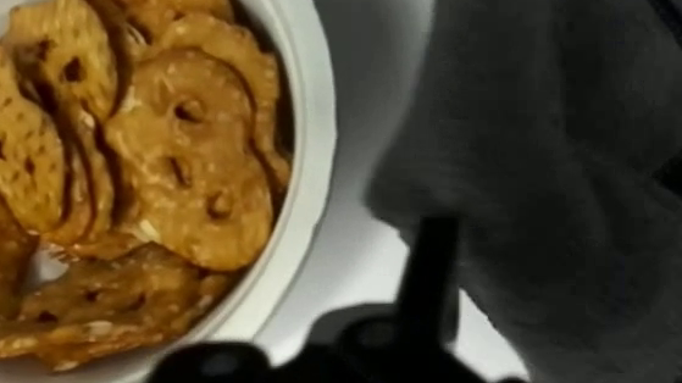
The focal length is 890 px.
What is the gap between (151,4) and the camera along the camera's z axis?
0.873ft

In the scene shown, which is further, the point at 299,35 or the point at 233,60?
the point at 233,60

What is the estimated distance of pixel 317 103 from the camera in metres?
0.23

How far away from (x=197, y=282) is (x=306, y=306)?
38 millimetres

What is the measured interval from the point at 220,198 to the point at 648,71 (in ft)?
0.43

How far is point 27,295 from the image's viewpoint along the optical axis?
0.28 m

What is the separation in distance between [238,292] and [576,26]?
0.12 metres

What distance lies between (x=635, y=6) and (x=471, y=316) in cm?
10.6

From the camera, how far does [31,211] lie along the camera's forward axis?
27.5 cm

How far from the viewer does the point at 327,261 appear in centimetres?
27.9

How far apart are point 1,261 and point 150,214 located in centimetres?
4.9

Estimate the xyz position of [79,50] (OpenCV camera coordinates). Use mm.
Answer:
(-71, -39, 266)

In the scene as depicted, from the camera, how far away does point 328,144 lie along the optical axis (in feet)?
0.74

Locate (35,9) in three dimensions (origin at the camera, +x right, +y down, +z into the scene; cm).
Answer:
(-8.6, -5.3, 28.0)

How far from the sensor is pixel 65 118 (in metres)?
0.27

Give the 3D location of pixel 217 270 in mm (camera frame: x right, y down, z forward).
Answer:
(-33, 21, 260)

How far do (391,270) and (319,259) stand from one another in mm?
22

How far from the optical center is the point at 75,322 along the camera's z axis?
0.26 meters

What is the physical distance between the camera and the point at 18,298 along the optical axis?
0.28m

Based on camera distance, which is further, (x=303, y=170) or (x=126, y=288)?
(x=126, y=288)
